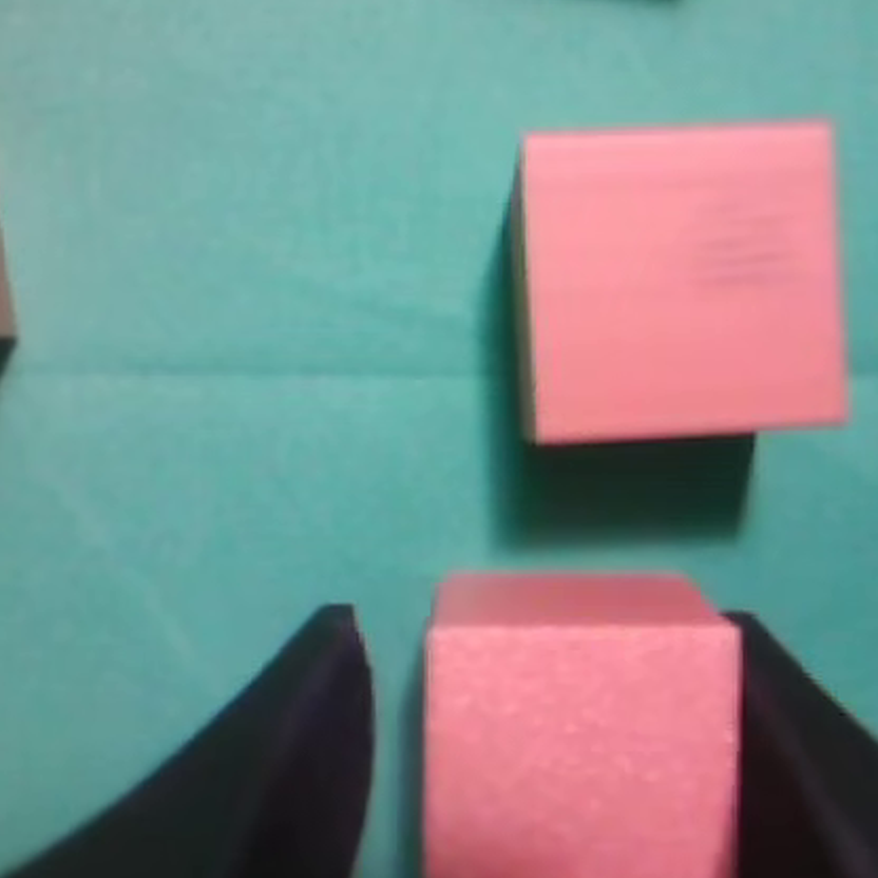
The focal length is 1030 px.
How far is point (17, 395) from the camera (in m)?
0.122
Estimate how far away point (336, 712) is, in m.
0.100
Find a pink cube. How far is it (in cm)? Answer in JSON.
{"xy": [581, 693], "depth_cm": 9.9}
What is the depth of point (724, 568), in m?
0.130
